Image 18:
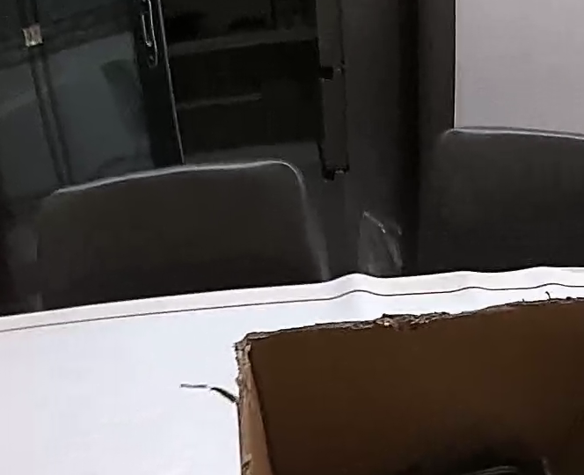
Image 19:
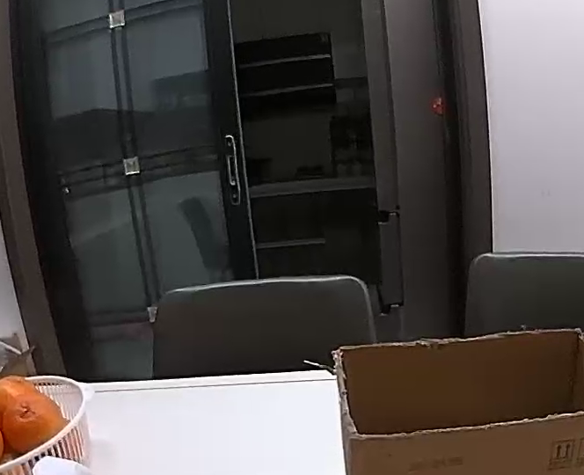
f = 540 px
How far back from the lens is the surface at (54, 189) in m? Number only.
1.73

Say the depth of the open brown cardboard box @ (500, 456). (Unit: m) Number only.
0.31

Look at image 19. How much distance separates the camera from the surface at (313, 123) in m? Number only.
3.39

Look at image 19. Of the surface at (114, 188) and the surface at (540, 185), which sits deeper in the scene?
surface at (114, 188)

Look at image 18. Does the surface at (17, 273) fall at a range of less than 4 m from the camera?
Yes.

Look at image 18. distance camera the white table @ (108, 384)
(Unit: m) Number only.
0.48

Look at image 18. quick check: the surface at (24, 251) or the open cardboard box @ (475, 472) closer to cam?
open cardboard box @ (475, 472)

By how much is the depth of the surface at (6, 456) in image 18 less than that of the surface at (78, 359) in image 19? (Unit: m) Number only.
1.45

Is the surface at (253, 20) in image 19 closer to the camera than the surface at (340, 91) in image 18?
No.

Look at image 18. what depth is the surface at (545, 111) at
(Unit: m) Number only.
1.31

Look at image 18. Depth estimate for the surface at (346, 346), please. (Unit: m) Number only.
0.27

